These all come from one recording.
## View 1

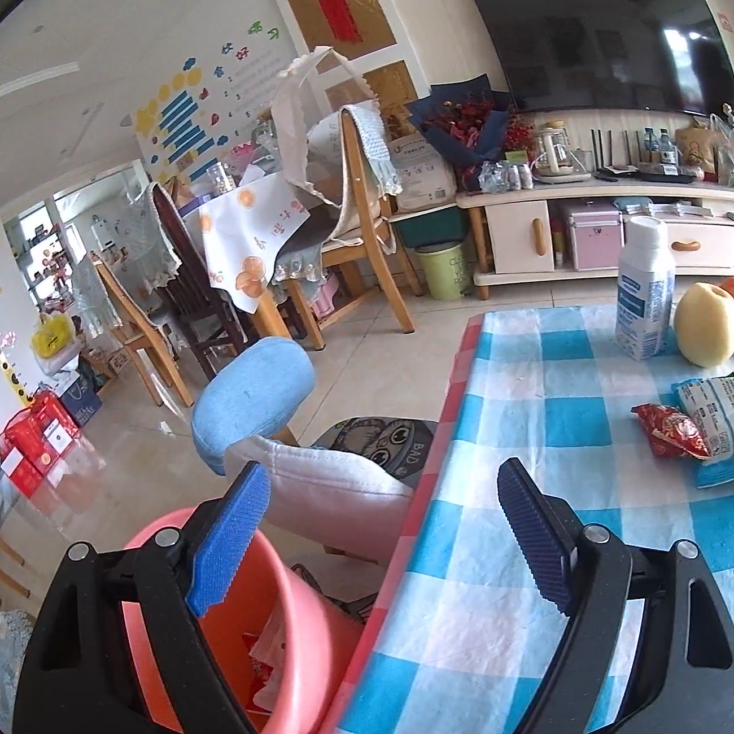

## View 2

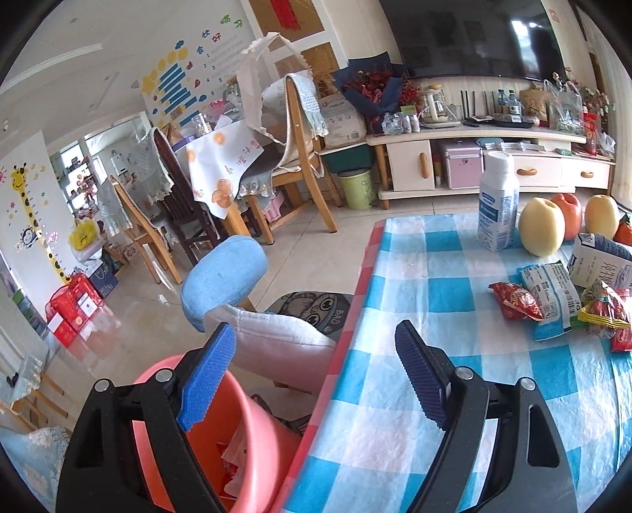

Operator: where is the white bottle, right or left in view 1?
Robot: right
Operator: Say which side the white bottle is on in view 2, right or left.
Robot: right
